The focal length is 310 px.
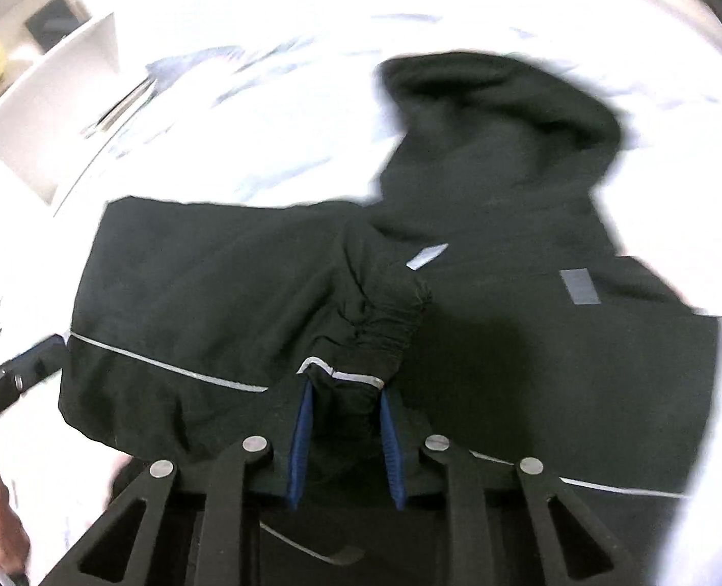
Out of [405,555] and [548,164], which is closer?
[405,555]

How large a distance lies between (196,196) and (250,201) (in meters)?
0.103

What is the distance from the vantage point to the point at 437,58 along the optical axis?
0.249 metres

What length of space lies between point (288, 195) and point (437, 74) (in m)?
0.205

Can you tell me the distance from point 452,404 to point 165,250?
0.281 m

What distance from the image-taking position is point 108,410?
19.5 cm

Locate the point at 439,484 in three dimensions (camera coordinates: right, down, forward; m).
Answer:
(0.021, 0.048, 0.068)

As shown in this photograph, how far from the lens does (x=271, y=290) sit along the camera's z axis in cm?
22.6

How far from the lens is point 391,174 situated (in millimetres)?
259

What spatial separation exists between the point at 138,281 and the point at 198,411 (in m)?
0.142

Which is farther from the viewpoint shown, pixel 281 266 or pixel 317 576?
pixel 281 266

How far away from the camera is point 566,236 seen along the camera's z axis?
204 millimetres

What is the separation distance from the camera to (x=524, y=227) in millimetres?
213

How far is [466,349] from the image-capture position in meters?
0.193

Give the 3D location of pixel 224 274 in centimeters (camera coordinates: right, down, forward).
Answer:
(-11.0, -1.6, 23.7)

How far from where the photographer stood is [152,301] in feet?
0.775

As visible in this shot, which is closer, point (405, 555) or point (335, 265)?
point (405, 555)

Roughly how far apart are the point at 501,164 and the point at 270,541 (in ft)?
1.114

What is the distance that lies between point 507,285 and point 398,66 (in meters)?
0.245

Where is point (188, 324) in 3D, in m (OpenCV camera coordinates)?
(-0.137, 0.024, 0.222)

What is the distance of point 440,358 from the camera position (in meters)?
0.195
